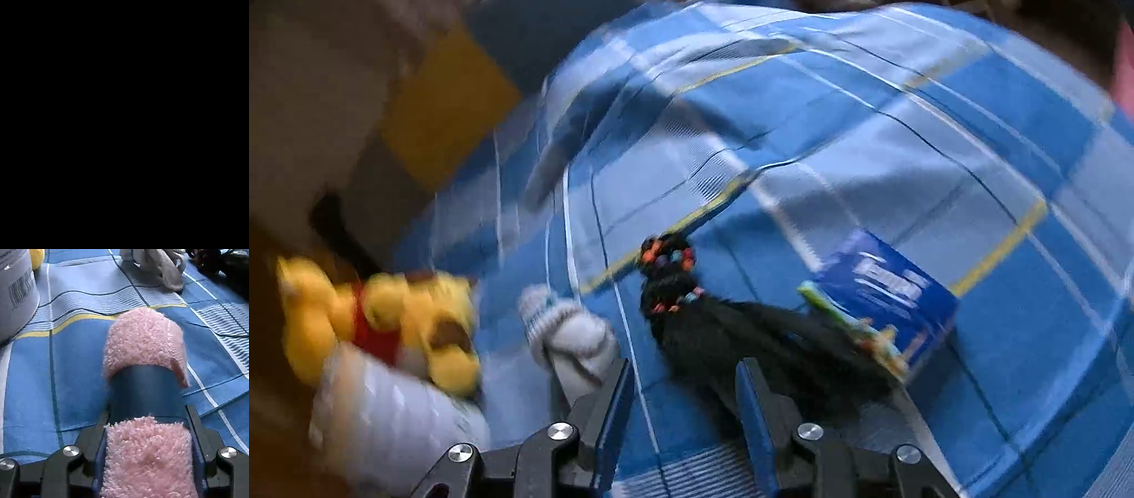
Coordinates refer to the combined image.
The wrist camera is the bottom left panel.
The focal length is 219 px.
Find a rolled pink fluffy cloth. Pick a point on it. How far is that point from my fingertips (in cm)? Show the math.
Where the fingertips would meet: at (147, 409), depth ≈ 13.1 cm
Rolled pink fluffy cloth: at (147, 343), depth ≈ 11.0 cm
Forward = object depth - fingertip depth = 11.0 - 13.1 = -2.1 cm
Right of the fingertips ≈ 0.0 cm
Down from the fingertips ≈ -3.9 cm
Straight-line distance = √(forward² + right² + down²) = √((-2.1)² + 0.0² + (-3.9)²) = 4.4 cm
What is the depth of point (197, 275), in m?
0.266
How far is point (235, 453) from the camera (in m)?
0.071
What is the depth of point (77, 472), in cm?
6.6
